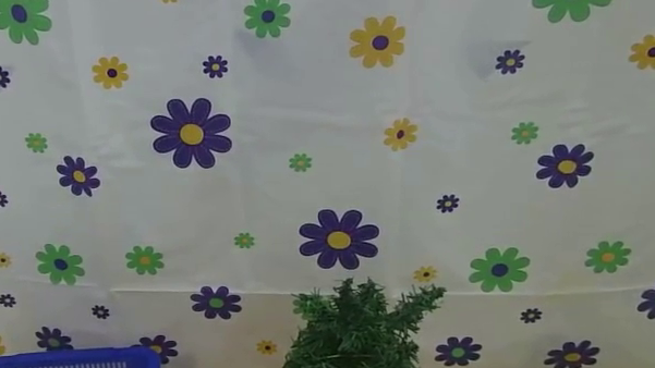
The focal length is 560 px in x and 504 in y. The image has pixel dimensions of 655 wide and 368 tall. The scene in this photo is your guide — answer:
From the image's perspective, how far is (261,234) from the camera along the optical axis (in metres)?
0.707

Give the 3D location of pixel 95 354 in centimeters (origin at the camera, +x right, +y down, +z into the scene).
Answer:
(-31.5, 25.9, 70.7)

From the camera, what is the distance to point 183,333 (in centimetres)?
78.9

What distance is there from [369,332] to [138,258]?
1.134ft

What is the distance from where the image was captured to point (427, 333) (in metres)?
0.794

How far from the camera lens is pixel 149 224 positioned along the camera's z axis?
0.699 metres

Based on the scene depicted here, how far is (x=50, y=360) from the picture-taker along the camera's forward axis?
69.5 centimetres

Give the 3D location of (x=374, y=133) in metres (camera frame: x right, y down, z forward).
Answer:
(0.050, -0.063, 0.657)

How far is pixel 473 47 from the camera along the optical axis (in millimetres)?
636

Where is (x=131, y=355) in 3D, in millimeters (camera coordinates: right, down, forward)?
(-267, 262, 718)

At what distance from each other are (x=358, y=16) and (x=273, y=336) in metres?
0.486

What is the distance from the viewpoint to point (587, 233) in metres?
0.740

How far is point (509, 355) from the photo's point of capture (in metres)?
0.813

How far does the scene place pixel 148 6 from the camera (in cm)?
58.9
